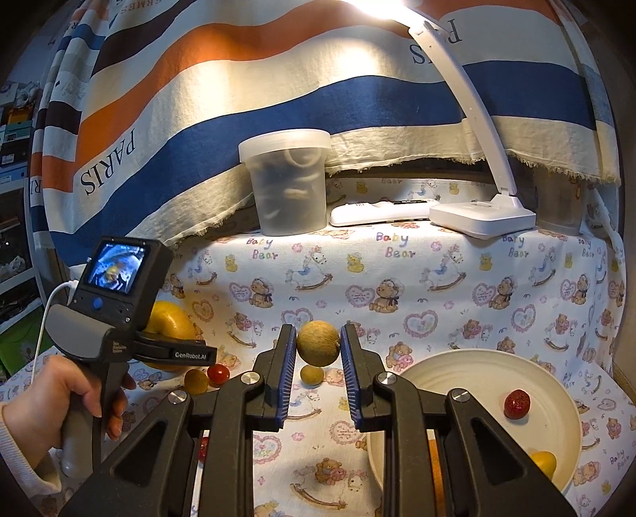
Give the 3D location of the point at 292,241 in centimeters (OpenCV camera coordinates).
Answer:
(-2.6, -2.6, 24.1)

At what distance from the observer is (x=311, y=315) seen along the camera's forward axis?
0.260m

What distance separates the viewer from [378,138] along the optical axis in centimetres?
24.0

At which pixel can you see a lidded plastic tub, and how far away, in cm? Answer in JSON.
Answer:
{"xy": [288, 183], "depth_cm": 23.7}

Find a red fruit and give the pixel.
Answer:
[517, 404]

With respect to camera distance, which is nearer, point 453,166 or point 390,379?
point 390,379

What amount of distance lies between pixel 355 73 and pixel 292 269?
23.4 centimetres

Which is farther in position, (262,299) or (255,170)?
(262,299)

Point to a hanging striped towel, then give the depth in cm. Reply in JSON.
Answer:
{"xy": [239, 100], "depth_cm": 23.8}

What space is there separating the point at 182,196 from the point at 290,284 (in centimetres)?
15.0

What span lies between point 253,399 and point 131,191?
0.296 metres

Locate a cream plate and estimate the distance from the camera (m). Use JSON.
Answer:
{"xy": [457, 366], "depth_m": 0.207}

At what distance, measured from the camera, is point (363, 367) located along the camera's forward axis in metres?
0.085

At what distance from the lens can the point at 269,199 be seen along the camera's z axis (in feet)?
0.814

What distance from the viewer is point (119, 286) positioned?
5.64 inches

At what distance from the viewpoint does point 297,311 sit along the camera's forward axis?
0.859ft

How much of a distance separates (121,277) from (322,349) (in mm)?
165

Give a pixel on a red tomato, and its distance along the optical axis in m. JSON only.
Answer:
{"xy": [219, 373], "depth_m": 0.235}

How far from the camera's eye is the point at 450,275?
0.212 m

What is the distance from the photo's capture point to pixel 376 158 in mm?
250

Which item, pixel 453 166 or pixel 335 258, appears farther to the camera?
pixel 453 166

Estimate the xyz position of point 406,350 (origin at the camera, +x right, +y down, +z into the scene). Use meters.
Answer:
(0.096, 0.090, 0.244)

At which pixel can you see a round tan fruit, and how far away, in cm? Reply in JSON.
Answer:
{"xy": [318, 350], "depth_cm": 11.7}
